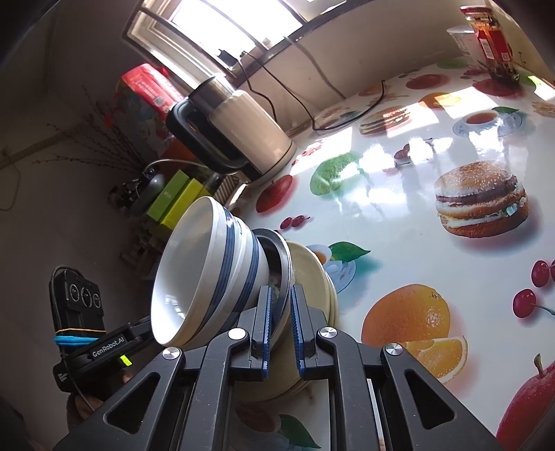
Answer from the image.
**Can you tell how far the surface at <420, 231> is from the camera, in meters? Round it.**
Around 0.14m.

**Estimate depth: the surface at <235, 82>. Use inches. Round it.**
Close to 20in.

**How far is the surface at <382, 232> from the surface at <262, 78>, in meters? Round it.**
~0.56m

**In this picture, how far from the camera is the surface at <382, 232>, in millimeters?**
Around 172mm.

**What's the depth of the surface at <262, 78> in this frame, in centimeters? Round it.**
Roughly 48cm.

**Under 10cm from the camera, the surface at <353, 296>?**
No.

